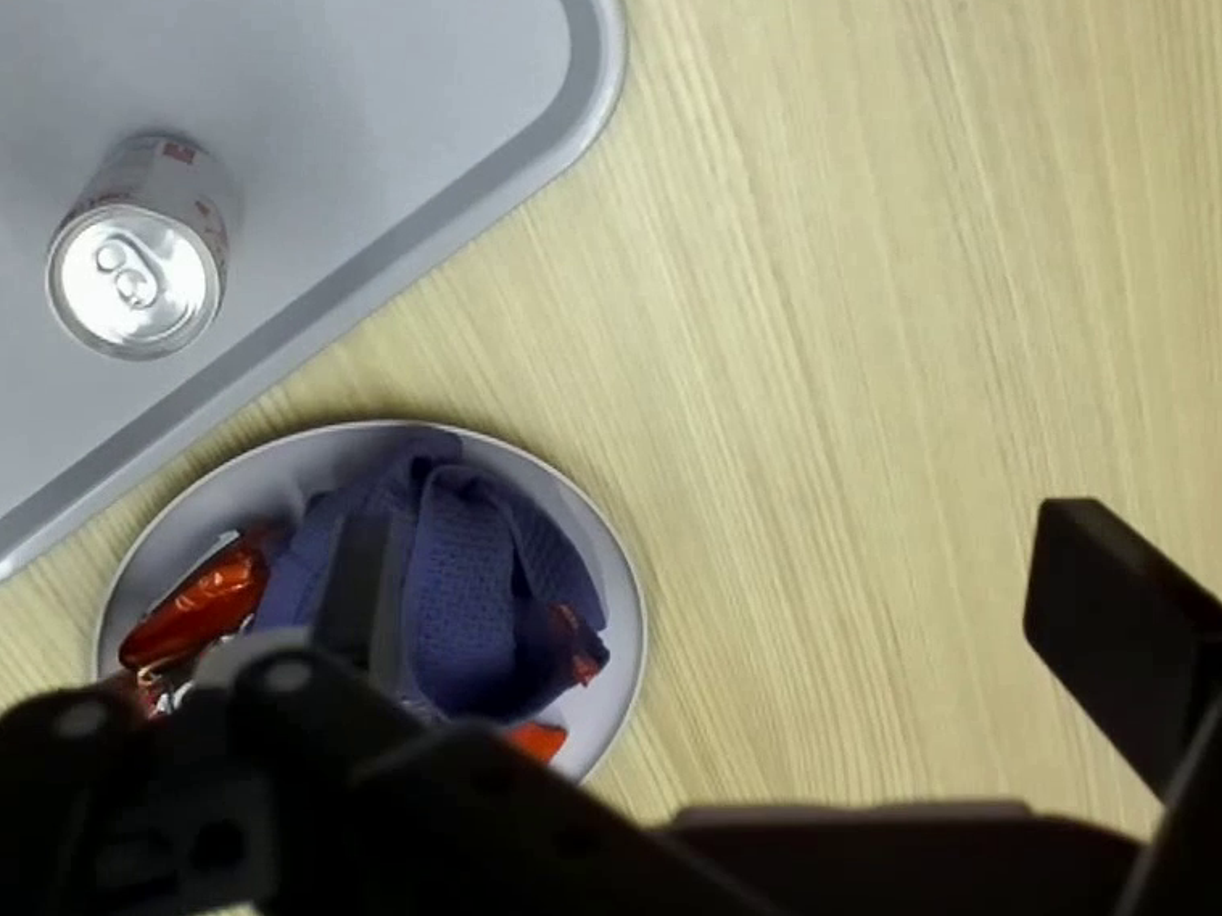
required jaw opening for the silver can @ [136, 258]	2.0 inches
